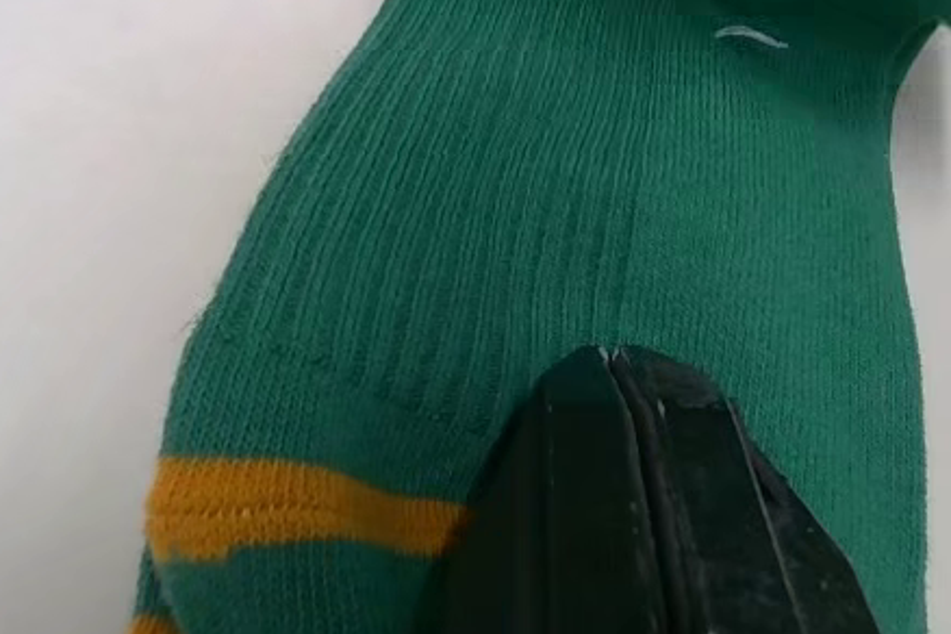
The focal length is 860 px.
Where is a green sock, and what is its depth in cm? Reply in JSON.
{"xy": [602, 129], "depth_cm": 10.8}
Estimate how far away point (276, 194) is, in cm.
9.4
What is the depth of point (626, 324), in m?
0.100
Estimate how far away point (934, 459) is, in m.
0.113
